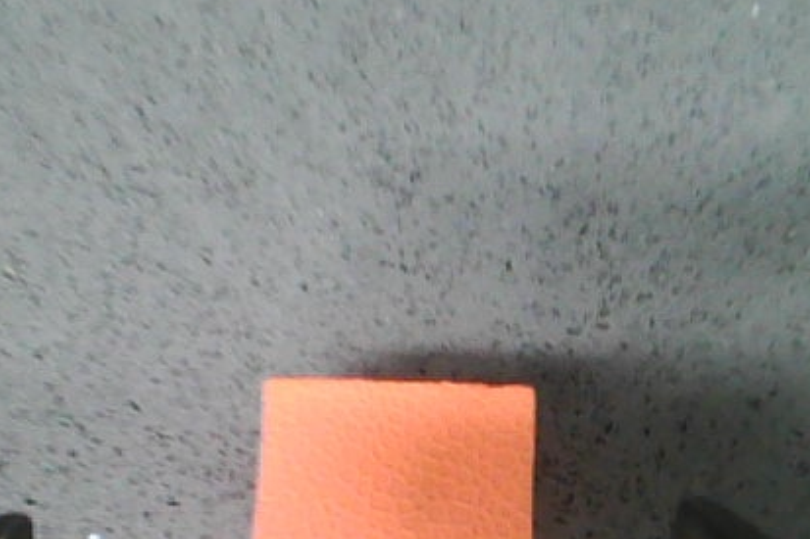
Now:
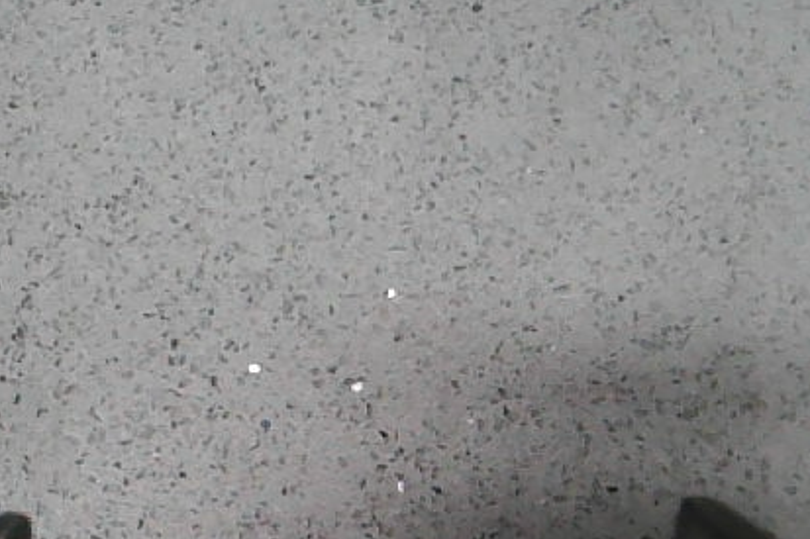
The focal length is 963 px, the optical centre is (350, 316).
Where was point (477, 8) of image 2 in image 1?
out of view
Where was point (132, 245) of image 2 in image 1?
out of view
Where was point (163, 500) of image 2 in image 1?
out of view
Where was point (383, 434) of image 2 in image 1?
out of view
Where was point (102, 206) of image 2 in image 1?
out of view
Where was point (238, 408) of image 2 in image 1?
out of view
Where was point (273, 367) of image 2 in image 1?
out of view
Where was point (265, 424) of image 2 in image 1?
out of view
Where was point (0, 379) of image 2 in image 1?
out of view
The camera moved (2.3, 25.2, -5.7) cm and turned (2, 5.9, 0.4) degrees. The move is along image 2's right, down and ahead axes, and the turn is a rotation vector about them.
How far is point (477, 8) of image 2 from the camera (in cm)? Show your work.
Same point in image 1: out of view, so can't triangulate
Depth ≈ 29.0 cm
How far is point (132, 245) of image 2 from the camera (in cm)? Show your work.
Same point in image 1: out of view, so can't triangulate
Depth ≈ 26.9 cm
